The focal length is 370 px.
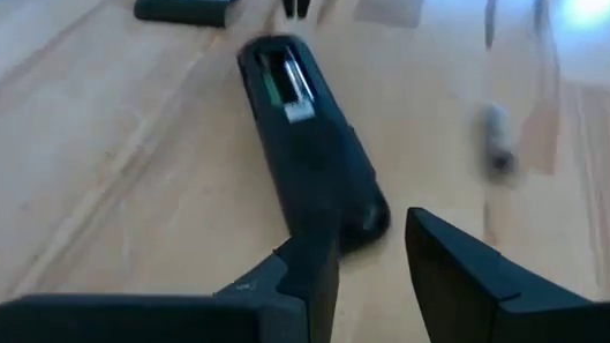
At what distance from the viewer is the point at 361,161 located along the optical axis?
6.45 inches

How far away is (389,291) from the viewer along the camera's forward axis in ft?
0.491

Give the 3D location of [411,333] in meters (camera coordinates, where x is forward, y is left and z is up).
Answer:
(0.140, -0.040, -0.061)

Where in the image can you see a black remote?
[302, 148]

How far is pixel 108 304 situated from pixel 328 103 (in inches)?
6.15

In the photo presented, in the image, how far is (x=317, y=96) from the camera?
18.6 centimetres

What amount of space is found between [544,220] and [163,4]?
26.4 centimetres

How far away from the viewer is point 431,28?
0.245 m

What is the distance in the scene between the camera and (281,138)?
173mm

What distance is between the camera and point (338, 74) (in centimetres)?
22.1

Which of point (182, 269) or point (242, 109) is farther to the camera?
point (242, 109)

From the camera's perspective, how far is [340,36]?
9.54 inches

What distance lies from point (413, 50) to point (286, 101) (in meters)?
0.100

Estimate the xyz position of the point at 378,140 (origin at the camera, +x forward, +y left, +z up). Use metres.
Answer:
(0.191, -0.038, 0.016)

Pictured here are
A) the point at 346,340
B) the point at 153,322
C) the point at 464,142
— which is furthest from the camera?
the point at 464,142

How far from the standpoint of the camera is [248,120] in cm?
20.3

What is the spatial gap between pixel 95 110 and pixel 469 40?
0.231 metres

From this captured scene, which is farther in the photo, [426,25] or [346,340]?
[426,25]
